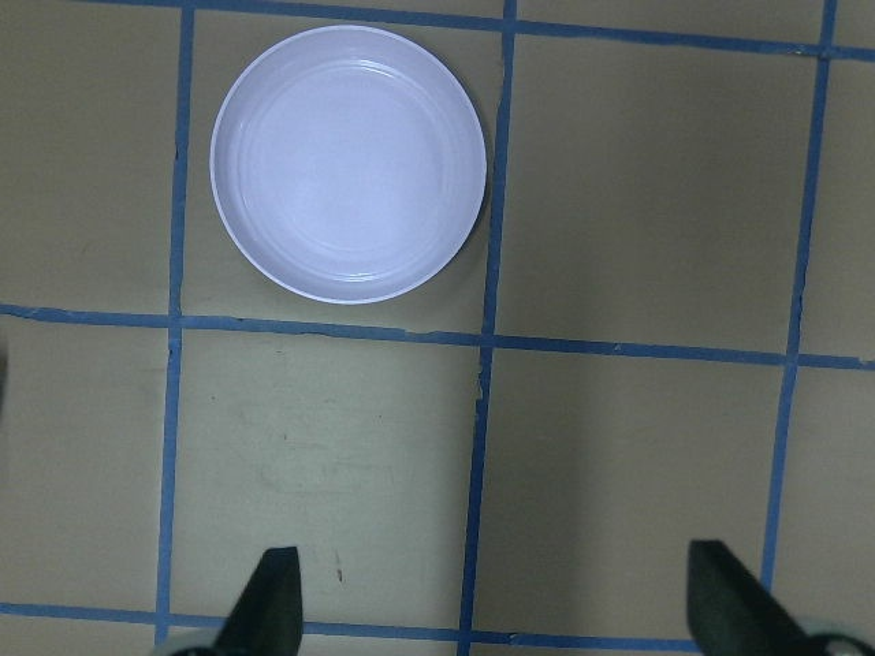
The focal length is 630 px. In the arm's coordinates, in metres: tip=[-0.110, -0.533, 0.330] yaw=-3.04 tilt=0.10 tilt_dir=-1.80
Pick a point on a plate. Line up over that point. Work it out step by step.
Plate: at (347, 153)
Where the gripper would land: (447, 394)
Gap right in the image ≈ -0.072 m
Gap up in the image ≈ 0.186 m
Image right, in the arm's axes = (cos(yaw), sin(yaw)) = (cos(-3.04), sin(-3.04)) = (-0.995, -0.101)
Image up, in the arm's axes = (-sin(yaw), cos(yaw)) = (0.101, -0.995)
Move = gap right * image right + gap up * image up = -0.072 * (-0.995, -0.101) + 0.186 * (0.101, -0.995) = (0.090, -0.178) m
Target = tip + move = (-0.110, -0.533) + (0.090, -0.178) = (-0.020, -0.711) m
Length of the move = sqrt(0.090^2 + (-0.178)^2) = 0.199 m
Lined up to begin with (within 0.02 m)? 0.199 >= 0.02, so no
